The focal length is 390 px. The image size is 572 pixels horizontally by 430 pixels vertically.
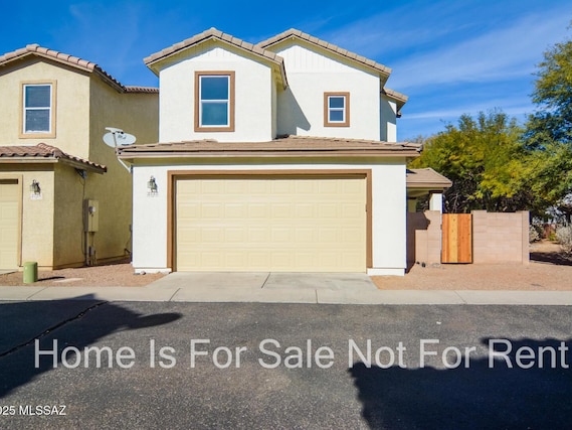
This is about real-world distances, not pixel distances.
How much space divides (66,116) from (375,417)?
14.1 m

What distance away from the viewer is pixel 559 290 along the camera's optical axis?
337 inches

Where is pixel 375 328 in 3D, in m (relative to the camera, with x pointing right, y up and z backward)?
(1.38, -1.74, -5.99)

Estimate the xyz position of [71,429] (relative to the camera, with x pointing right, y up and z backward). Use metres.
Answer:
(-1.79, -1.79, -3.35)

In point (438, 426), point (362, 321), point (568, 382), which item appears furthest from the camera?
point (362, 321)

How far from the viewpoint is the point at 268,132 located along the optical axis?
39.1ft

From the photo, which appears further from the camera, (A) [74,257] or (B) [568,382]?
(A) [74,257]

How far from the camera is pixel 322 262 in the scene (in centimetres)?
1062

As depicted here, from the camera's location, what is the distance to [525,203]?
73.8 feet

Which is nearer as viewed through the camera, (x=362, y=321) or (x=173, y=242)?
(x=362, y=321)

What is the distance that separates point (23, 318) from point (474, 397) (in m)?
6.78

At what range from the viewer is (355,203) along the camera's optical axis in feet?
34.6

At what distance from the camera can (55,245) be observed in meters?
11.8

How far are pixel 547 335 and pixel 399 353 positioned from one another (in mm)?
2470

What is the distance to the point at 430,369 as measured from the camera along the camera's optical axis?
14.7 feet

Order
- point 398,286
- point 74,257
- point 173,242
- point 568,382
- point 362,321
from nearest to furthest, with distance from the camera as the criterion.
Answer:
point 568,382 → point 362,321 → point 398,286 → point 173,242 → point 74,257

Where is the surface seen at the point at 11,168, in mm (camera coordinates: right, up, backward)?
(-8046, 1359, -11838)

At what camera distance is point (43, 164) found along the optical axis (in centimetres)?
1173

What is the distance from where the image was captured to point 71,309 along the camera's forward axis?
283 inches

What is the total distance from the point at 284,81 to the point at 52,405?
38.9 ft

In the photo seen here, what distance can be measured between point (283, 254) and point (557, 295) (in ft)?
20.8

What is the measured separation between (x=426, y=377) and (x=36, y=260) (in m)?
11.5

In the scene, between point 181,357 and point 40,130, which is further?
point 40,130
